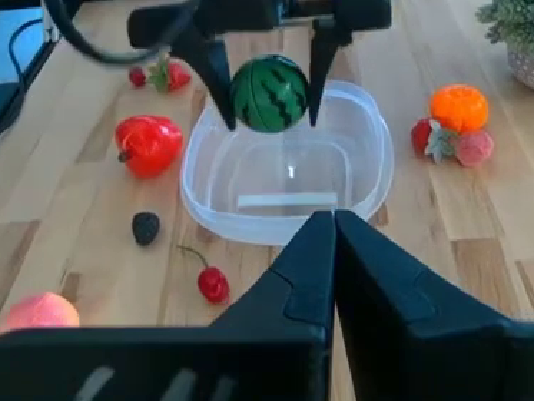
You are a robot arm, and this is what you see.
Input: Would a block dropped immediately to the image-left of the orange at (458, 99) crowd the space between the orange at (458, 99) and the dark berry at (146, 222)?
Output: Yes.
Input: If the gripper closed right now aiming at the dark berry, on which side of the gripper, from the camera's view, would the dark berry be left behind, left or right?
Output: Left.
Input: Which direction should the orange at (458, 99) be nudged, left or right, to bring it sideways toward the green striped melon ball in the picture?
Output: Left.
